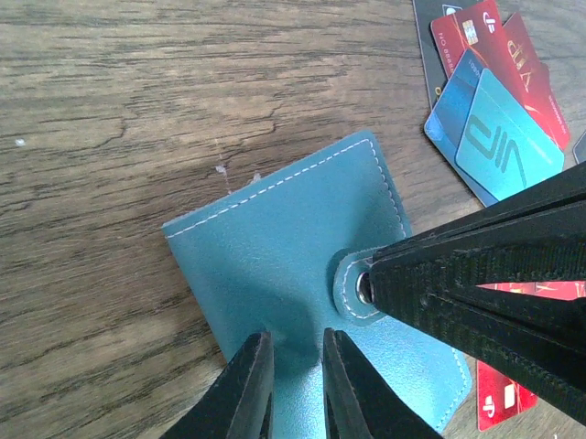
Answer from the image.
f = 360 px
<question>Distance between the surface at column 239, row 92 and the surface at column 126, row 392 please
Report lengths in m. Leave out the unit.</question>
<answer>0.090</answer>
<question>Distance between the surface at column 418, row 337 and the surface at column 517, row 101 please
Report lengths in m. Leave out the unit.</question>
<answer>0.147</answer>
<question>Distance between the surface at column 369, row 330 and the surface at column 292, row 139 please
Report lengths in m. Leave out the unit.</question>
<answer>0.066</answer>
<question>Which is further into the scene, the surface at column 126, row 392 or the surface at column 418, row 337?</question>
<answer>surface at column 418, row 337</answer>
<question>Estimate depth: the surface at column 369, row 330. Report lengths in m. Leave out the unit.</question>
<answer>0.110</answer>
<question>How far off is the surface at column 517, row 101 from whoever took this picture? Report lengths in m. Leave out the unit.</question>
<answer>0.190</answer>
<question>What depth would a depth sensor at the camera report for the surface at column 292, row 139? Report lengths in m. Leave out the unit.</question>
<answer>0.119</answer>
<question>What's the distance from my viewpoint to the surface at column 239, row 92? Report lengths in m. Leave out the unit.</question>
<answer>0.110</answer>
